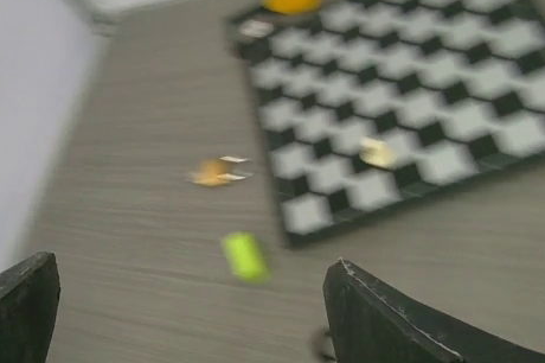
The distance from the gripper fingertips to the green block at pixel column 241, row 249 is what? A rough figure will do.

16 inches.

